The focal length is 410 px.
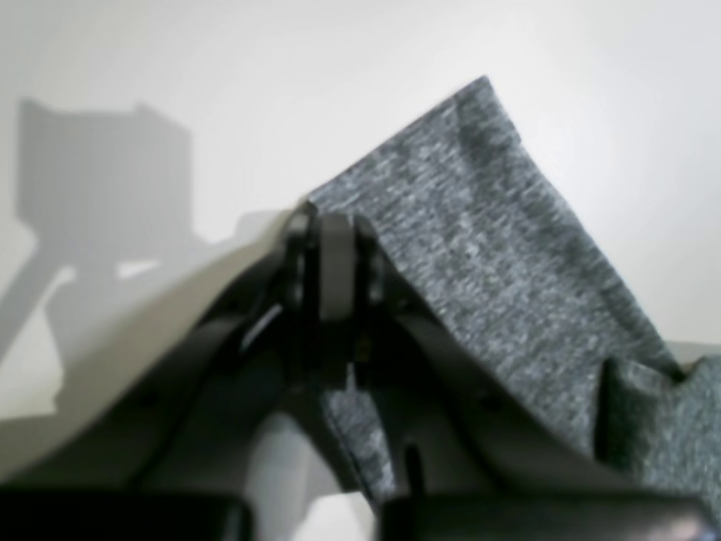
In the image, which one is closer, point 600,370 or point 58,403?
point 58,403

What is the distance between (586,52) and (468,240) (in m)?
0.079

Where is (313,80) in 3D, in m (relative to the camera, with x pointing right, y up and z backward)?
(-0.014, 0.057, -0.121)

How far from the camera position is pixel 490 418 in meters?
0.062

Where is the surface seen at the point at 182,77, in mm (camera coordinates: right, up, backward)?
(-50, 54, -111)

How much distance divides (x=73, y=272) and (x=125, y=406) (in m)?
0.063

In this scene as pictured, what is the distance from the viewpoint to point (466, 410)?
0.063 m

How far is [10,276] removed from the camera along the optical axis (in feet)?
0.321

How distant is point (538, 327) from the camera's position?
0.459 feet

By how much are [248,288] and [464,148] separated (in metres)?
0.085

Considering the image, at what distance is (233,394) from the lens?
7.6cm

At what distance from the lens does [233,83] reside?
0.378ft

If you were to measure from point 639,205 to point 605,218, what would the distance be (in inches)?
0.59

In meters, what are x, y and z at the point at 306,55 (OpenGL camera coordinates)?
(-0.016, 0.064, -0.121)

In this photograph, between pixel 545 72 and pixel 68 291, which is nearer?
pixel 68 291

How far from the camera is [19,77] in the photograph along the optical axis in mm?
99

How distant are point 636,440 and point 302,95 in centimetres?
15.7

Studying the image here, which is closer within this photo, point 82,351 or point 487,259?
point 82,351

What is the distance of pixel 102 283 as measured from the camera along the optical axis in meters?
0.104

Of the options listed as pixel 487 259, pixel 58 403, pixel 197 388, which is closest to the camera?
pixel 197 388

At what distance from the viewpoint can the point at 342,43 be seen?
12.4cm

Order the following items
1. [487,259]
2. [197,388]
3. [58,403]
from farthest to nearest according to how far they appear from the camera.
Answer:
[487,259], [58,403], [197,388]

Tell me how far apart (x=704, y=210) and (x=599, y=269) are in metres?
0.053
